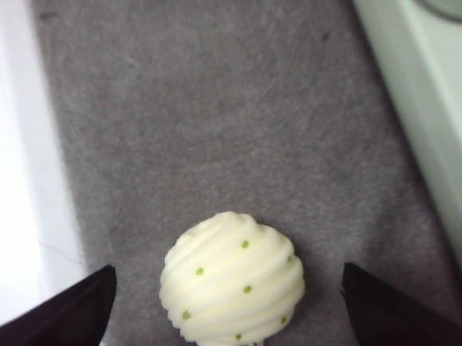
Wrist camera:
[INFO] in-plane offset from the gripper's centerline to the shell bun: 0 mm right; 10 mm down
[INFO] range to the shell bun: 130 mm
